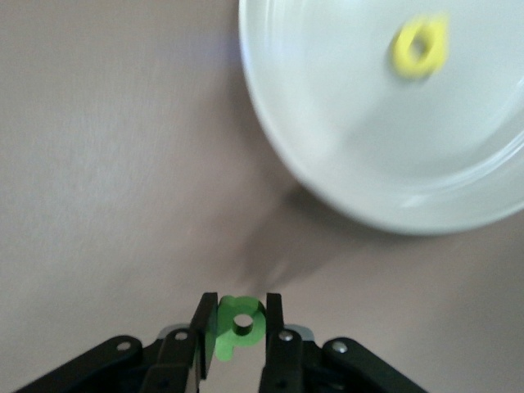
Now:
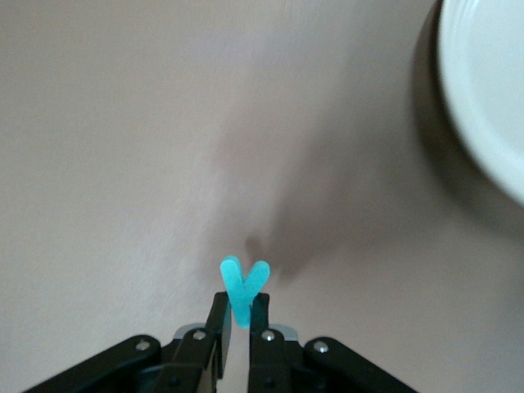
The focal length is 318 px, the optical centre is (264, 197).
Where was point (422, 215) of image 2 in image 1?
[209, 143]
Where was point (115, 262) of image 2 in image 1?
out of view
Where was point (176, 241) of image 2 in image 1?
out of view
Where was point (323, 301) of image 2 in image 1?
[79, 202]
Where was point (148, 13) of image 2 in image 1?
out of view
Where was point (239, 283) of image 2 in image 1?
moved
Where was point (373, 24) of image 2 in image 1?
out of view
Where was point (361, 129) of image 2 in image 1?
[166, 18]
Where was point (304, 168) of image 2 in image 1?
[86, 41]
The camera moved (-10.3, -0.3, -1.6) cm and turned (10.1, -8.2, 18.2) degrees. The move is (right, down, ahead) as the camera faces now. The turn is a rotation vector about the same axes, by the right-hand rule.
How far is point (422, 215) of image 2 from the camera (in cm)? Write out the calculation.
In image 1: (209, 143)
Lens distortion: small
With the camera's turn undone = (209, 143) rotated by (-10.1, 8.2, -18.2) degrees = (250, 211)
Parallax in x = 250 - 422 = -172 px
Pixels from centre = 250 - 264 = -14 px
Depth = (focal length * move right - pixels from centre * move ahead) / parallax = (318 * (-10.3) - (-14) * (-1.6)) / (-172) = (-3275.4 - 22.4) / (-172) = -3297.8 / (-172) = 19.2 cm
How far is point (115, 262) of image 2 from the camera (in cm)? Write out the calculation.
In image 1: out of view, so can't triangulate
Depth ~ 19.8 cm
